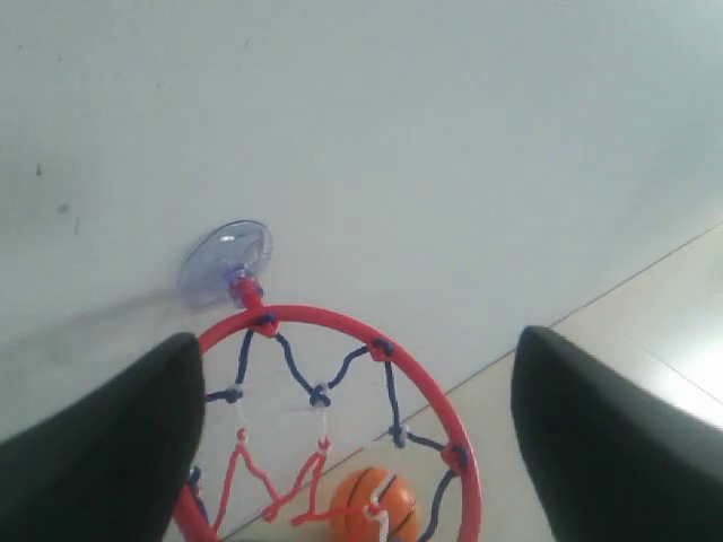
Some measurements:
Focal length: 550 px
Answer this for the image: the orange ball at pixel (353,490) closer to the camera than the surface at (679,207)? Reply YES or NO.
YES.
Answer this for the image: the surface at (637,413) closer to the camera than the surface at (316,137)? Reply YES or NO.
YES.
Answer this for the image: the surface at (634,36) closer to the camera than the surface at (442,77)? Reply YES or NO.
NO.
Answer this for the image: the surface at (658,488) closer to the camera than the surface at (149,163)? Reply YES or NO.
YES.
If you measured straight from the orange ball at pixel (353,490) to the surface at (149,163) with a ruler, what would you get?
They're about 33.9 centimetres apart.
